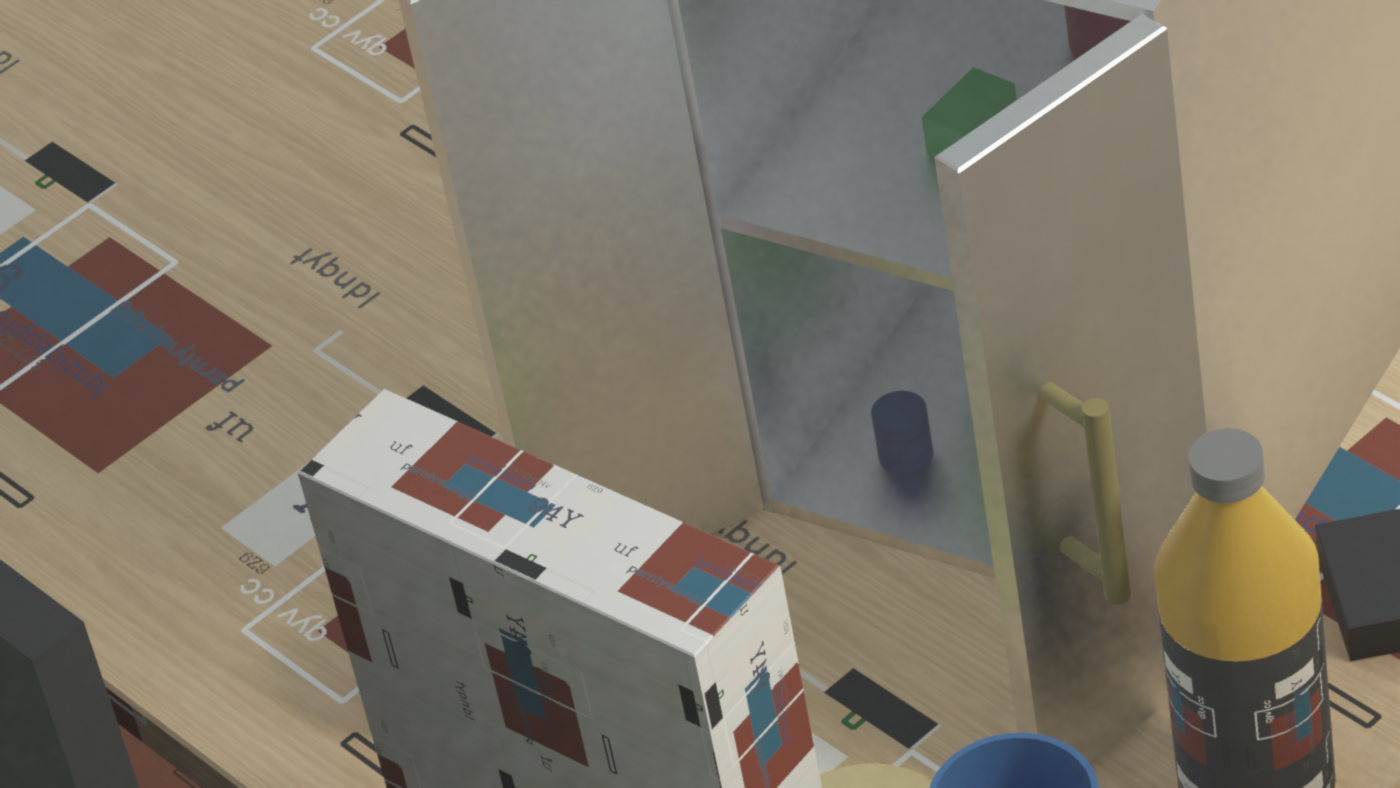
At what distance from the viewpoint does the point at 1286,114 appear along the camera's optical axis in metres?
2.086

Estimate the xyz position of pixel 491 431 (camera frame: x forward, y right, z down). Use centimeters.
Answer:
(234.7, -10.1, 1.8)

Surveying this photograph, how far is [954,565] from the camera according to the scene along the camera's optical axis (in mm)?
2238

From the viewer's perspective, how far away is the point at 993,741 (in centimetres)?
201.9

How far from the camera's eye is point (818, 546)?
2260mm

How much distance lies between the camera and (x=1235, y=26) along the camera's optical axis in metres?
2.007

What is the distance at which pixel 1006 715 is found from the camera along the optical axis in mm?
2168

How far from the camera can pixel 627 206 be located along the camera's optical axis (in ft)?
6.966

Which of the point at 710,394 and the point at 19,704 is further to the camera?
the point at 710,394

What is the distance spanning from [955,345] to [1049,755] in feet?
1.174

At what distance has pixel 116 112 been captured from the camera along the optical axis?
2562mm

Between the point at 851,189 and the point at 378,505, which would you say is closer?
the point at 378,505

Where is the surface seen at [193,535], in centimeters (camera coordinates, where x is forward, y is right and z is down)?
(232.4, -24.2, 6.8)

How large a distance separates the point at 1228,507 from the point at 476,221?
0.353 metres

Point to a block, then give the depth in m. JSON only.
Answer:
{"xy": [965, 109], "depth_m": 2.143}

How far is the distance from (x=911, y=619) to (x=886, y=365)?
6.33 inches

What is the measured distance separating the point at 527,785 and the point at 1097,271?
1.031 feet

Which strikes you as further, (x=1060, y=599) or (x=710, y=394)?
(x=710, y=394)
